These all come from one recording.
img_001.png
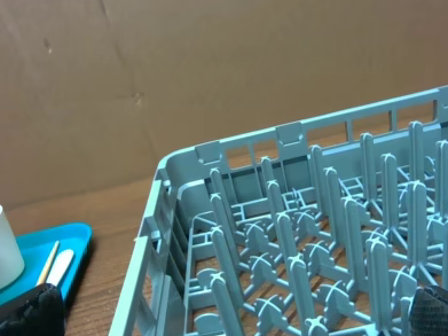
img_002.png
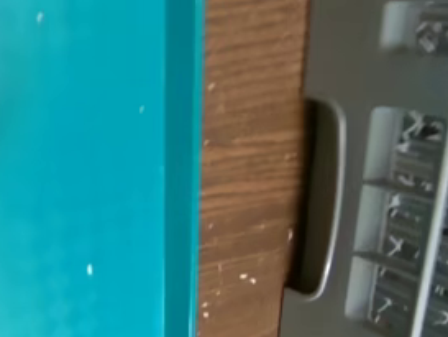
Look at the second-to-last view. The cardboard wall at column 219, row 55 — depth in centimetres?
56.4 centimetres
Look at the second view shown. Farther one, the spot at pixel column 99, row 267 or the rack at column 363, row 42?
the rack at column 363, row 42
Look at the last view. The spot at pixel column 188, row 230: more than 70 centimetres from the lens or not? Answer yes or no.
no
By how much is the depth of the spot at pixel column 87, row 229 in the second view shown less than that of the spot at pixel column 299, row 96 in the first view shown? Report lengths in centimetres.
30.0 centimetres
